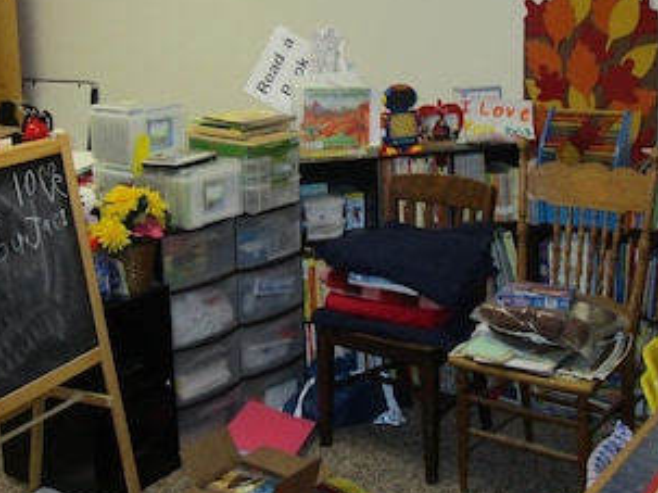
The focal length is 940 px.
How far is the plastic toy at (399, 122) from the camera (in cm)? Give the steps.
Edge pixels: (401, 83), (401, 151)
Actual size ≈ 25.6 cm
Size in pixels = 151 − 83 = 68 px
Depth = focal length × actual size ÷ size in pixels = 940 × 25.6 ÷ 68 = 353.9 cm
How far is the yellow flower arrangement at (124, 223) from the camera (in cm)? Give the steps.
Edge pixels: (90, 222), (168, 222)
Actual size ≈ 24.5 cm
Size in pixels = 168 − 90 = 78 px
Depth = focal length × actual size ÷ size in pixels = 940 × 24.5 ÷ 78 = 295.3 cm
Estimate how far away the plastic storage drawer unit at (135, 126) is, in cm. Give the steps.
Edge pixels: (88, 137), (187, 137)
Actual size ≈ 33.5 cm
Size in pixels = 187 − 88 = 99 px
Depth = focal length × actual size ÷ size in pixels = 940 × 33.5 ÷ 99 = 318.1 cm
